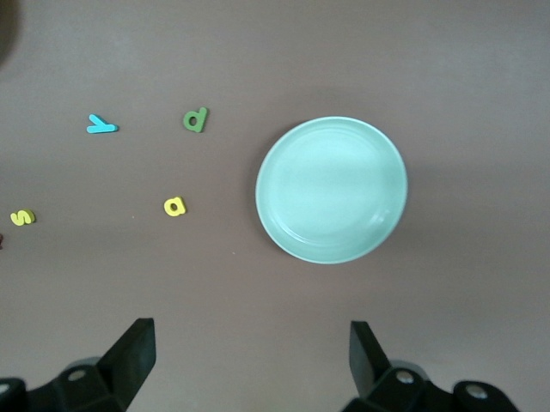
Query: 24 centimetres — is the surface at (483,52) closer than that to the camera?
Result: Nope.
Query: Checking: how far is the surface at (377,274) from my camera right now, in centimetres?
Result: About 50.2 centimetres from the camera.
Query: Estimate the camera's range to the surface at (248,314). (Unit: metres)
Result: Roughly 0.513 metres.
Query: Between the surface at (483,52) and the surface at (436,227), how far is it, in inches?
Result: That's roughly 9.3 inches.
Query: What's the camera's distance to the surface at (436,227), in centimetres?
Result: 48.4 centimetres.
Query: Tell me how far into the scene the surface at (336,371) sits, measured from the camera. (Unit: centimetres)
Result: Close to 55.3 centimetres.
